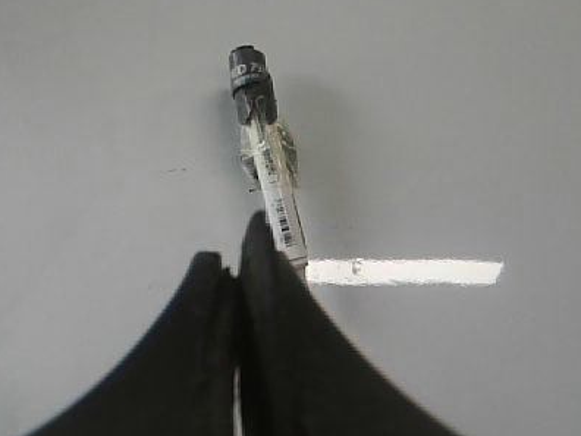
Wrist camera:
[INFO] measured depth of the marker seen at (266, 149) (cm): 34.9
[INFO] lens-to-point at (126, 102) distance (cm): 38.1
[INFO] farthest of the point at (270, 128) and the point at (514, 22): point at (514, 22)
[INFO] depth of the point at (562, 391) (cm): 37.7
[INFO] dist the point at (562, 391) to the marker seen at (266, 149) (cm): 18.8
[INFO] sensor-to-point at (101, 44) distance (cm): 38.5
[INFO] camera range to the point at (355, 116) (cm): 39.1
